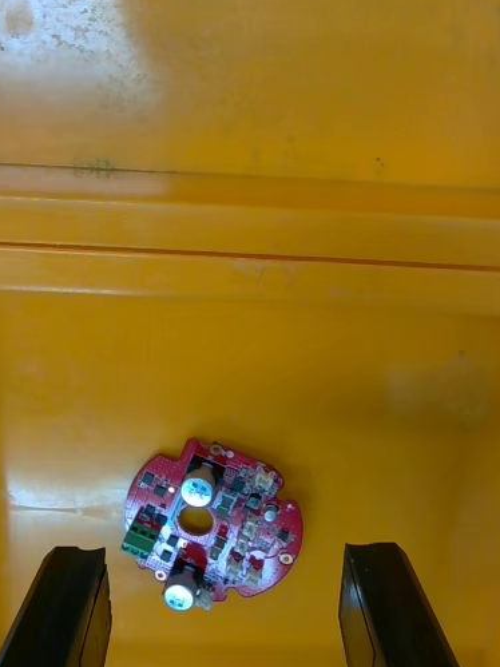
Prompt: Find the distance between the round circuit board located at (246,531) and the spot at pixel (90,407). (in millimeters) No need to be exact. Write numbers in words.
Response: Ninety-nine millimetres.

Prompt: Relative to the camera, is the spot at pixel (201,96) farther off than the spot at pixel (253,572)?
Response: No.

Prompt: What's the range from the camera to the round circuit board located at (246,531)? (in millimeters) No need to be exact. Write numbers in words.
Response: Two hundred sixty-five millimetres.

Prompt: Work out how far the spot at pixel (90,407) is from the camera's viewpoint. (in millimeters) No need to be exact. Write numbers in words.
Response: Two hundred fifty-six millimetres.

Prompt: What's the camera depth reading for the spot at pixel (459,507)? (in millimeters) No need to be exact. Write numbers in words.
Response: Two hundred eighty-six millimetres.

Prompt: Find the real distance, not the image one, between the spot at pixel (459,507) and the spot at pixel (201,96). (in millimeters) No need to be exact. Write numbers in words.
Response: Two hundred forty-three millimetres.

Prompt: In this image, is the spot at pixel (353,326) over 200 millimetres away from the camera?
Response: Yes.

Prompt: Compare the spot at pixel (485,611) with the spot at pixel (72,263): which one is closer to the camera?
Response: The spot at pixel (72,263).

